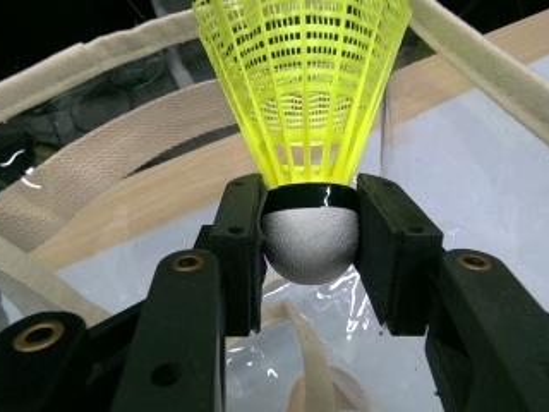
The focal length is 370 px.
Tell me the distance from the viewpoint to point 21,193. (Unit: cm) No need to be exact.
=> About 15 cm
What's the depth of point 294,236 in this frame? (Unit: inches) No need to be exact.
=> About 3 in
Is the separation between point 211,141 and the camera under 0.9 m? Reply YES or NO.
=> YES
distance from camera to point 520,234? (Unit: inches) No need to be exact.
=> About 11 in
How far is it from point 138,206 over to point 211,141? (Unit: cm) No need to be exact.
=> About 11 cm
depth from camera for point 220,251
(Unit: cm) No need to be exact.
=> About 8 cm
